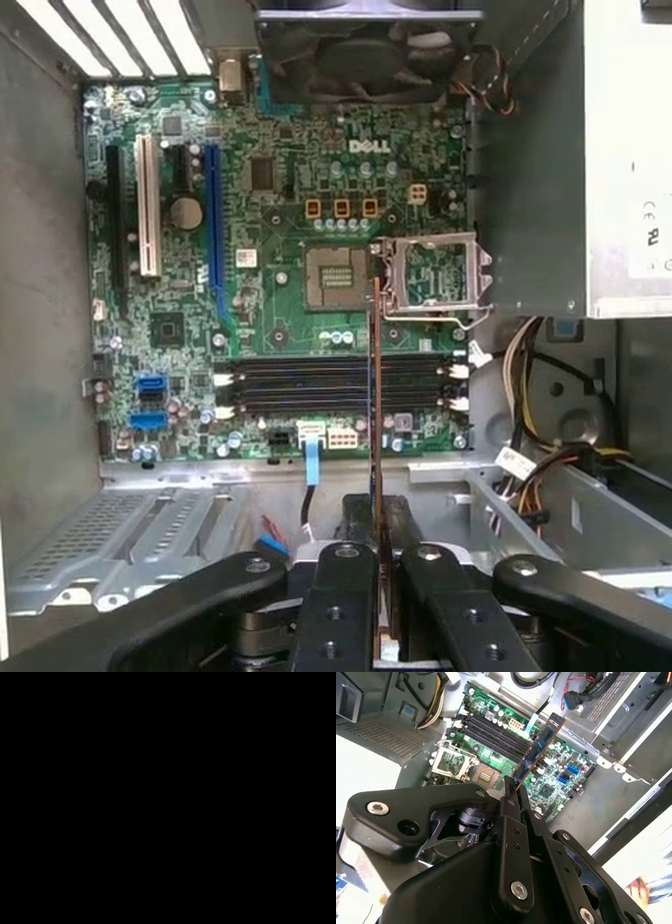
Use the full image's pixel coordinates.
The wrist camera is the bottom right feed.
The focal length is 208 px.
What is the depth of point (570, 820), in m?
0.36
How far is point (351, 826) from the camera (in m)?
0.06
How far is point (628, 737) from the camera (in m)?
0.32
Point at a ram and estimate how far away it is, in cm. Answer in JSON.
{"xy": [538, 750], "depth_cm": 15.7}
